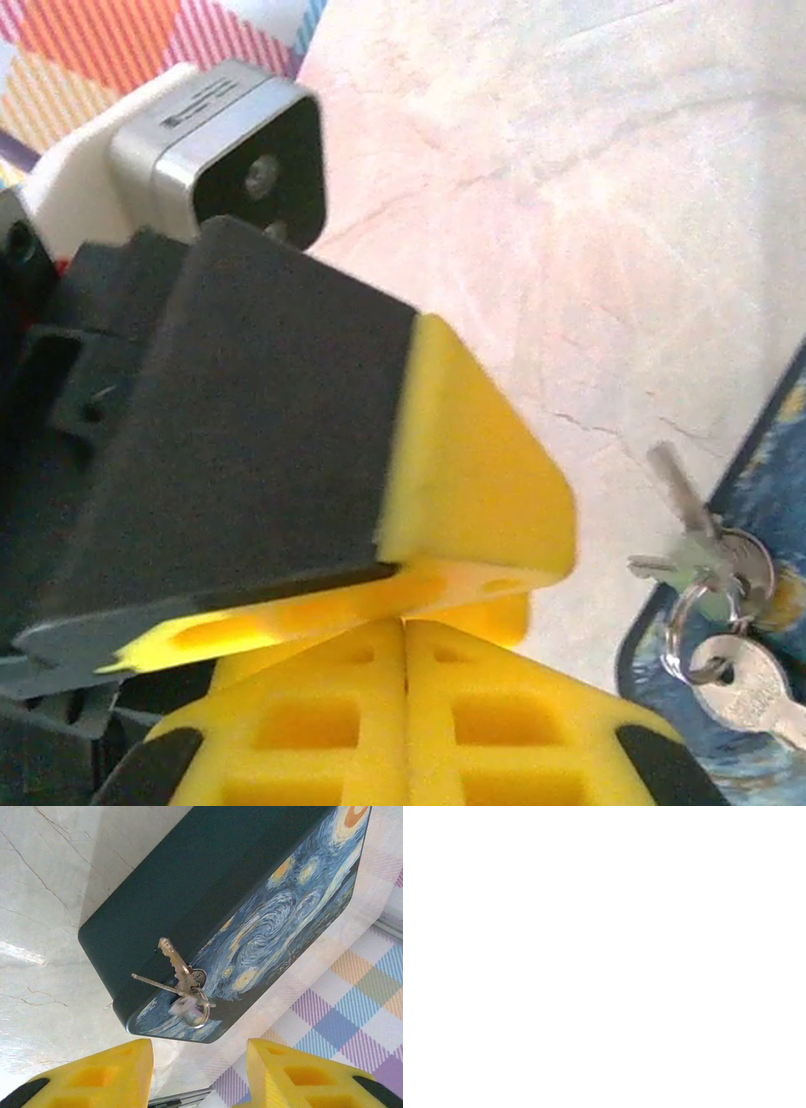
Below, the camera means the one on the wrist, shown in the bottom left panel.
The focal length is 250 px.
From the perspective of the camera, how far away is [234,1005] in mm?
189

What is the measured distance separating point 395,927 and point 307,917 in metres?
0.75

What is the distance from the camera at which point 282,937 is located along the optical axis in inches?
6.44

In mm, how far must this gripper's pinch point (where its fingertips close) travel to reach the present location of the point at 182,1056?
351

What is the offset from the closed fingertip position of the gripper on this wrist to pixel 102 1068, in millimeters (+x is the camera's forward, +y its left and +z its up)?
(-24, 28, 4)

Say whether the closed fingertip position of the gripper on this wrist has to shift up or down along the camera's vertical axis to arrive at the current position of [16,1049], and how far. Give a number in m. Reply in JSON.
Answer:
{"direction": "down", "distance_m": 0.034}

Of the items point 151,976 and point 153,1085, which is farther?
point 153,1085

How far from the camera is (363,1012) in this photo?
70.1 centimetres

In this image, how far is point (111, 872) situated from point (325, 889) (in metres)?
0.14

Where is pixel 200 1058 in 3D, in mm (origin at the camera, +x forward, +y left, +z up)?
(486, -4, -199)

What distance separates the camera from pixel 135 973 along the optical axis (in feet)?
0.40

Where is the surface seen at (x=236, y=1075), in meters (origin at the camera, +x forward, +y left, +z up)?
(0.766, -0.118, -0.367)

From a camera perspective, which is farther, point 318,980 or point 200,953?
point 318,980

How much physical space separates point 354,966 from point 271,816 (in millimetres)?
779

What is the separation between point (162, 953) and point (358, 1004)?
779mm

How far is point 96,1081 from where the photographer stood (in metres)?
0.07

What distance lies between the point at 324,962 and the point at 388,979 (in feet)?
0.76

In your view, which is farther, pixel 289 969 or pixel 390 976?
pixel 390 976

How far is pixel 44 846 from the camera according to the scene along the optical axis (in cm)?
11.7

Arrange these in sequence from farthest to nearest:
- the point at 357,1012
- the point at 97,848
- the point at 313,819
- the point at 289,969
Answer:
the point at 357,1012 > the point at 289,969 > the point at 97,848 > the point at 313,819

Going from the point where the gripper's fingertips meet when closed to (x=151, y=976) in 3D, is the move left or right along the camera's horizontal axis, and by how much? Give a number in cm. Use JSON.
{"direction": "left", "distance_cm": 2.3}

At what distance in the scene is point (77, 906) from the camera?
145 millimetres

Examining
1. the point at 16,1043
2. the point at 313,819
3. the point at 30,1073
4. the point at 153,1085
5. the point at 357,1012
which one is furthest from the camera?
the point at 357,1012

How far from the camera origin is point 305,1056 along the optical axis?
0.240 feet

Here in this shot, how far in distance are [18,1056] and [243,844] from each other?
0.22 metres

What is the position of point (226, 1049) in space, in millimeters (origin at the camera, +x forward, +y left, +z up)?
(576, -68, -215)

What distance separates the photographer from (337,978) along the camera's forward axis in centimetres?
75.9
